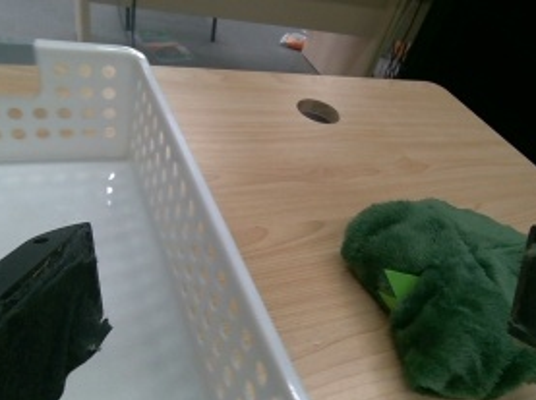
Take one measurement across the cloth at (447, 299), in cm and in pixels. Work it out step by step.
Actual span ≈ 12.8 cm
Edge pixels: (420, 200), (476, 399)
Apparent span = sqrt((476 - 420)^2 + (399 - 200)^2) = 207 px
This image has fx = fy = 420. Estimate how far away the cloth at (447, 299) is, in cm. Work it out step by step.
Depth = focal length * actual span / apparent span = 420 * 12.8 / 207 = 26.0 cm
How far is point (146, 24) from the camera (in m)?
2.054
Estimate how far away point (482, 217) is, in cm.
29.1
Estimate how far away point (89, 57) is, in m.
0.271
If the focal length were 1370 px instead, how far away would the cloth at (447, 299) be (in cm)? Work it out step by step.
Depth = focal length * actual span / apparent span = 1370 * 12.8 / 207 = 84.7 cm
